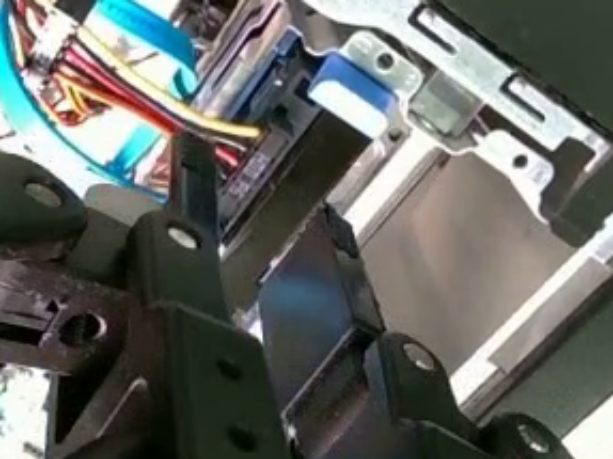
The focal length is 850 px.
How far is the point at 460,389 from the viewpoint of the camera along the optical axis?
0.194 metres

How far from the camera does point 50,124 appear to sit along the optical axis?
16.6 centimetres

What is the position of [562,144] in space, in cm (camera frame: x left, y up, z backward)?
(-5.2, 1.7, -18.1)

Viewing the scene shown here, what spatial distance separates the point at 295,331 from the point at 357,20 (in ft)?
0.190

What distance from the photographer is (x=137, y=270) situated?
109 mm

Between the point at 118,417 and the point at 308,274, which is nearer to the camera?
the point at 118,417

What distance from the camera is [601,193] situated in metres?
0.176

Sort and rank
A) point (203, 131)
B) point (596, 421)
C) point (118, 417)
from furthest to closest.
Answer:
point (596, 421)
point (203, 131)
point (118, 417)

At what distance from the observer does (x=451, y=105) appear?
0.601ft

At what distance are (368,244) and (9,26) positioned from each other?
0.211m

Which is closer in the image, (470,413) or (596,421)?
(470,413)

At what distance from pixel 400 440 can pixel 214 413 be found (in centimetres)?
3.5

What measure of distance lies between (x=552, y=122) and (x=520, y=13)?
24mm

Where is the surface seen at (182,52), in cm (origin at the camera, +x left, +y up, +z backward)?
(3.3, 4.6, -22.2)

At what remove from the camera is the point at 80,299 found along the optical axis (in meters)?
0.107

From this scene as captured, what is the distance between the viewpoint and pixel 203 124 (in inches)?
7.05

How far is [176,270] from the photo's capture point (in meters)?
0.110

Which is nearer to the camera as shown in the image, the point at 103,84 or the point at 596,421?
the point at 103,84

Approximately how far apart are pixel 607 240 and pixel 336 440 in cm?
8.4

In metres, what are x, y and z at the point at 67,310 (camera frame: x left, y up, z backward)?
(0.031, -0.011, -0.107)

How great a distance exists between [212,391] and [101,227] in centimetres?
4.2

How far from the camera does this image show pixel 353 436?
122 mm

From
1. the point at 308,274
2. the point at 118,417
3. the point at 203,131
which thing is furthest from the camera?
the point at 203,131
